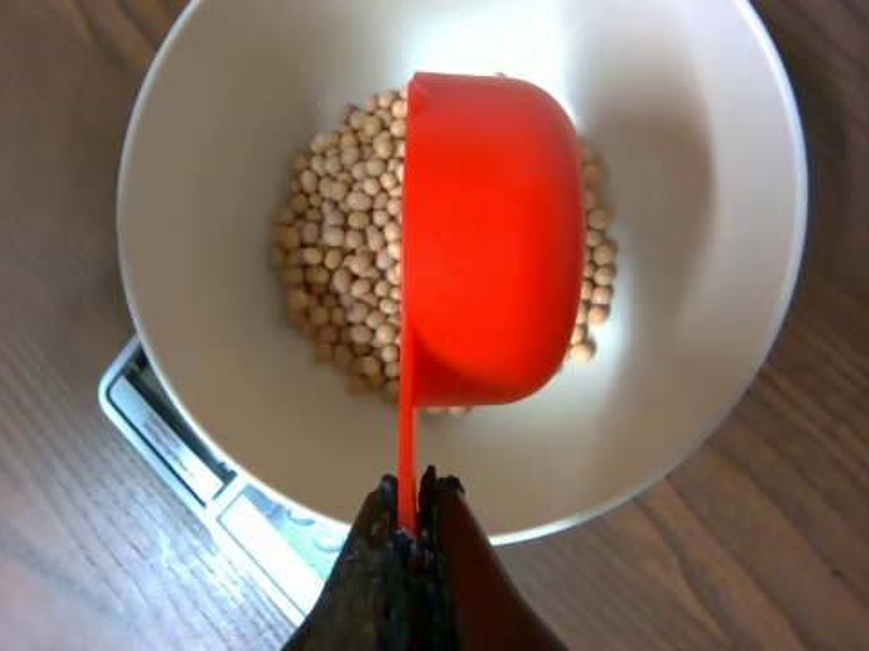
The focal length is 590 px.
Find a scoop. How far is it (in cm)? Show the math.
Location: (493, 199)
Opposite edges: (402, 302), (576, 305)
Size in the image = sqrt((576 - 402)^2 + (305 - 302)^2) = 174 px
True size: about 3.0 cm
Distance from the camera = focal length * true size / size in the image = 590 * 3.0 / 174 = 10.2 cm
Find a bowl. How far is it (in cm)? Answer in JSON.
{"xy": [661, 71], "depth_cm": 15.5}
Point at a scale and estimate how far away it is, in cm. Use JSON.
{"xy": [283, 543], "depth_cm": 23.7}
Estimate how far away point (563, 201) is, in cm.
9.6
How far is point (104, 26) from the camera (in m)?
0.278
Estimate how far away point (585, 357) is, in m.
0.191
